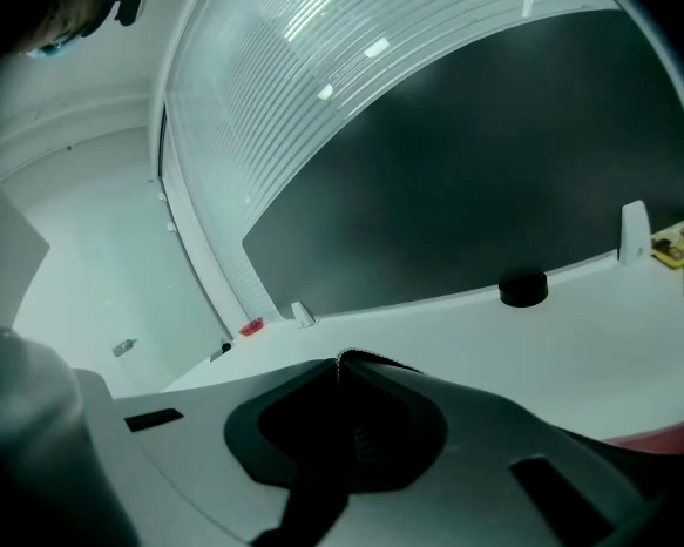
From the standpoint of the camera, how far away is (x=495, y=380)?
3.52 inches

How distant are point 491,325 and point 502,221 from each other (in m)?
0.103

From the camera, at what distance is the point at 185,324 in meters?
1.133

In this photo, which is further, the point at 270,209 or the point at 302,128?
the point at 270,209

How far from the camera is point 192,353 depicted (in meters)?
1.106

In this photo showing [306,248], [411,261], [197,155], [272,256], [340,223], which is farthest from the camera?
[197,155]

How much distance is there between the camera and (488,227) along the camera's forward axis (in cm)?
14.4

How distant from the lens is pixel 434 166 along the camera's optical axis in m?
0.148

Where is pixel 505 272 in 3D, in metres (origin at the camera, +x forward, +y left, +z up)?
(0.150, -0.176, 0.000)

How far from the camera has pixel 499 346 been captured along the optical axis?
0.364ft

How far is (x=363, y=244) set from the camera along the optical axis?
0.235 meters

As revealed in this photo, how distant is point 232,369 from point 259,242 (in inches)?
11.54

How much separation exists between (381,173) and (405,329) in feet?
0.619

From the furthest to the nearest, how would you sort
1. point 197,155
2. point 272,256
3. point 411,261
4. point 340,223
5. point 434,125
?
point 197,155, point 272,256, point 340,223, point 411,261, point 434,125

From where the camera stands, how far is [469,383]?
101 millimetres

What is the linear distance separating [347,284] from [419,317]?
120 mm

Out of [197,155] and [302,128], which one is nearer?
[302,128]

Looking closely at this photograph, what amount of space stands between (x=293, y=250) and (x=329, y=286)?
94 millimetres

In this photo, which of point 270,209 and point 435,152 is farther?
point 270,209

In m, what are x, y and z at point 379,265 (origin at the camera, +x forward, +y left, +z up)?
(0.235, -0.051, 0.010)

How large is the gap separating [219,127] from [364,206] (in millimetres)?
533

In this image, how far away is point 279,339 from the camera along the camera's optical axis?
384 millimetres

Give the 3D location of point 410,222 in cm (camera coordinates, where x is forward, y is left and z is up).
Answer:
(18.8, -7.7, 5.8)
